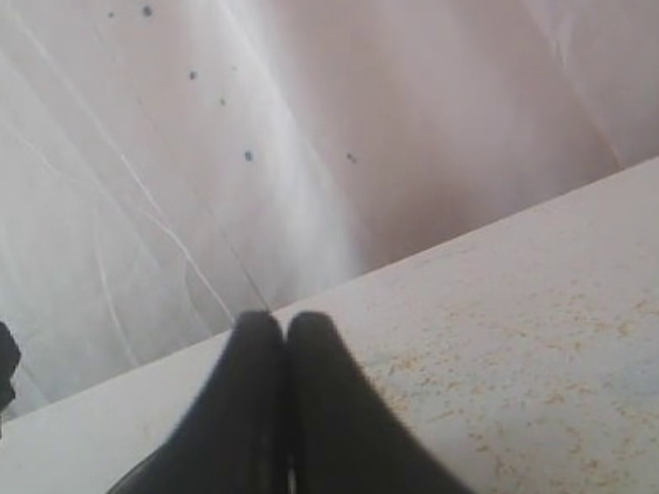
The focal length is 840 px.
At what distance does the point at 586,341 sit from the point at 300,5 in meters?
0.407

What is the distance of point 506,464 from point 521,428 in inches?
1.08

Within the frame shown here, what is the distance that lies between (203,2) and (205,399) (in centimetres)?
74.6

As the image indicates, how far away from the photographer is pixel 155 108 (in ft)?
2.775

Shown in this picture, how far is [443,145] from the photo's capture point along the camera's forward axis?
0.809 meters

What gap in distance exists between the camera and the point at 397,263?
2.641ft

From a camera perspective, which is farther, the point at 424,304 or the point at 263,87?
the point at 263,87

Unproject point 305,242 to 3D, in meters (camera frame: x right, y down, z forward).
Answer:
(-0.025, -0.005, 0.883)

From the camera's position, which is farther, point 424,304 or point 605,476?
point 424,304

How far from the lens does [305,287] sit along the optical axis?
907 millimetres

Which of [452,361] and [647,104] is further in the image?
[647,104]

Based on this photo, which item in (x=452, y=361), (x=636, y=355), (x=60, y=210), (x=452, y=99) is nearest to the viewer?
(x=636, y=355)

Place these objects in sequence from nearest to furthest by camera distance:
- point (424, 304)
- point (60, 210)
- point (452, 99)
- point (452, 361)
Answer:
1. point (452, 361)
2. point (424, 304)
3. point (452, 99)
4. point (60, 210)

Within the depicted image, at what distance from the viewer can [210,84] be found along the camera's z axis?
82.3cm

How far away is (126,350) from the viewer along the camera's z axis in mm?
991

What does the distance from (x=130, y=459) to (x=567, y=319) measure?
390 millimetres

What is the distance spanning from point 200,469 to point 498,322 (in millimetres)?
552

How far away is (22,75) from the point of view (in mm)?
854

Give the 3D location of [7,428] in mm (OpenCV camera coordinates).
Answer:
(-374, 210, 986)

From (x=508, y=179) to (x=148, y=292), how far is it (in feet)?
1.360

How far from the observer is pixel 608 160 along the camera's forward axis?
789 millimetres

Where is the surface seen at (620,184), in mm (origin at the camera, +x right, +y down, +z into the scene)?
(237, -52, 708)

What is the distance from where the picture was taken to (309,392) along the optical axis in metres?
0.095
